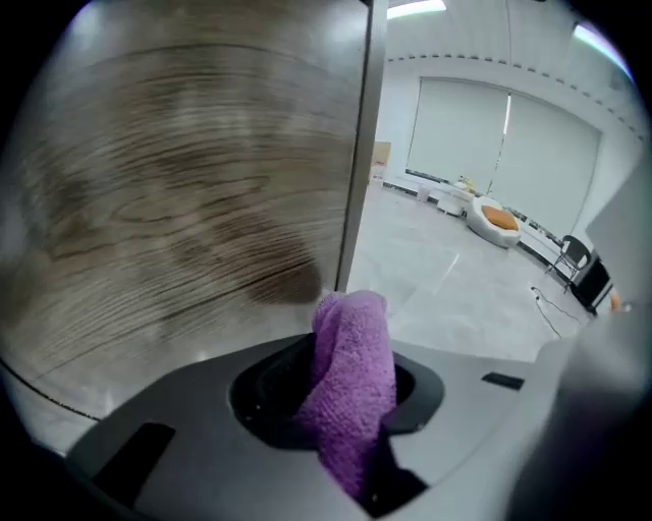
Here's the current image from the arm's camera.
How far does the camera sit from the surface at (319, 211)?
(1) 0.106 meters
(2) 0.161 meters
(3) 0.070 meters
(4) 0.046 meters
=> (1)
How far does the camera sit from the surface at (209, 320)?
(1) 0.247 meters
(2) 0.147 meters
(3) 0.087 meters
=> (3)
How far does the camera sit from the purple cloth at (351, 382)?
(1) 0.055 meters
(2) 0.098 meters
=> (1)
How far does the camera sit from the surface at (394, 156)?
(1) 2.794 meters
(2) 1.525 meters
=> (1)
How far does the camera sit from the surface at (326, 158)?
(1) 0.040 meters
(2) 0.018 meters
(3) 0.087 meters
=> (3)
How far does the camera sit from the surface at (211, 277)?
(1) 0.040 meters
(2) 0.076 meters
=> (2)
